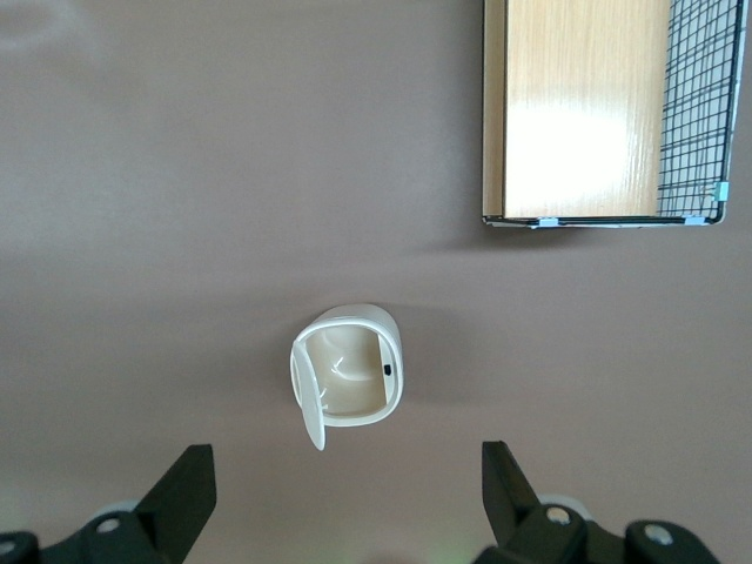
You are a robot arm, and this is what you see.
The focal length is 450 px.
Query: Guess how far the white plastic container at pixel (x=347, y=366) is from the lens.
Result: 602 millimetres.
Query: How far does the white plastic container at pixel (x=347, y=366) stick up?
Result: Its top is 190 millimetres up.
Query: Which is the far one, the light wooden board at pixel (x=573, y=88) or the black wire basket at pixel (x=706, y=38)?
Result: The light wooden board, by depth.
